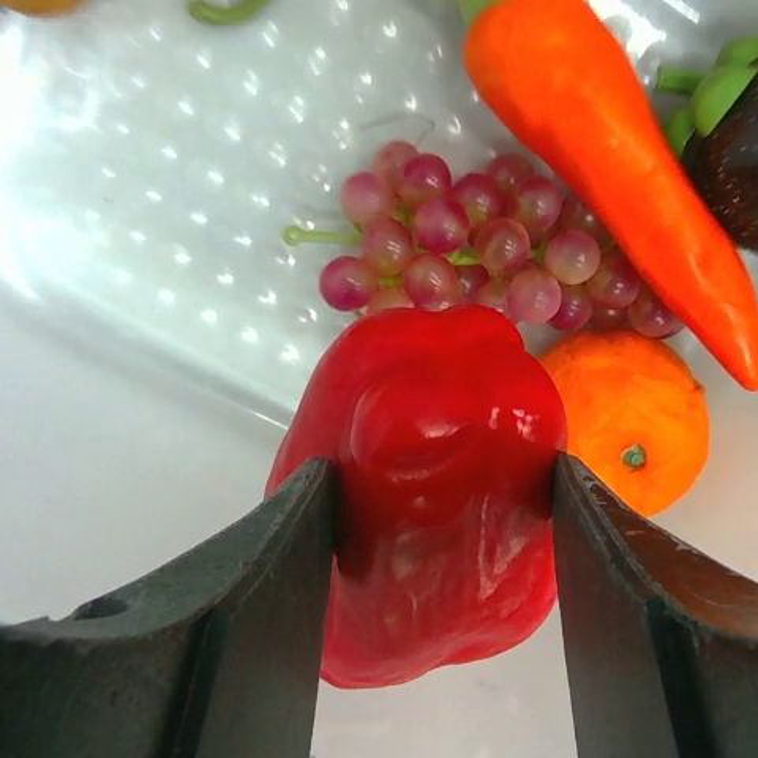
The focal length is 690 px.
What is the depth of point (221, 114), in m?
0.25
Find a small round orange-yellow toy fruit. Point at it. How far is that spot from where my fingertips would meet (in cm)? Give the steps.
Where the fingertips would meet: at (444, 466), depth ≈ 14.9 cm
Small round orange-yellow toy fruit: at (630, 390), depth ≈ 22.9 cm
Ahead = object depth - fingertip depth = 22.9 - 14.9 = 8.0 cm
Right of the fingertips ≈ 6.1 cm
Down from the fingertips ≈ -1.5 cm
Total distance = sqrt(ahead^2 + right^2 + down^2) = sqrt(8.0^2 + 6.1^2 + (-1.5)^2) = 10.2 cm
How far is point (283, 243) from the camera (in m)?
0.27
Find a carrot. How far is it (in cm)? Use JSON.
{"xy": [547, 62], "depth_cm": 19.4}
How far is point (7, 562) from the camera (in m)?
0.19
